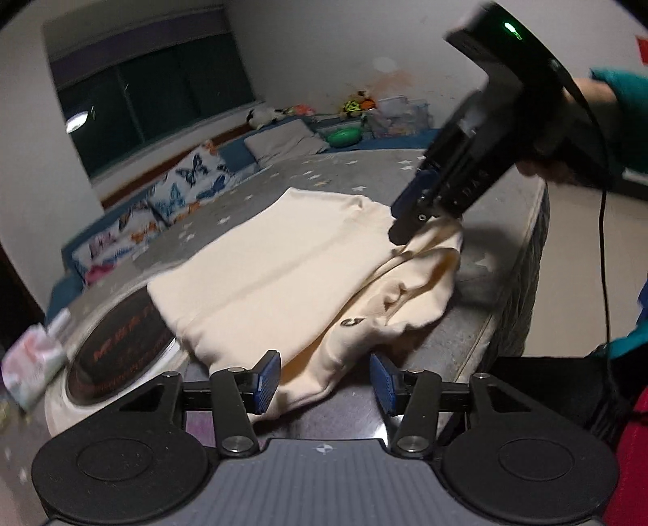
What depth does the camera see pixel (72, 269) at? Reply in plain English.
The image puts pixel (72, 269) at a depth of 134.2 cm.
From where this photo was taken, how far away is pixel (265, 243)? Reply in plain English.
Pixel (265, 243) is at a depth of 36.6 cm.
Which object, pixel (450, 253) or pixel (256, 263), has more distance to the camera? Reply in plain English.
Measured from the camera, the farther of pixel (450, 253) and pixel (256, 263) is pixel (256, 263).
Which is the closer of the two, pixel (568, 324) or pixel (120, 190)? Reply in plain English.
From the camera's viewpoint, the closer of pixel (568, 324) and pixel (120, 190) is pixel (568, 324).
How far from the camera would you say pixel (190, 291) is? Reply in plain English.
Pixel (190, 291) lies at roughly 32.9 cm from the camera.
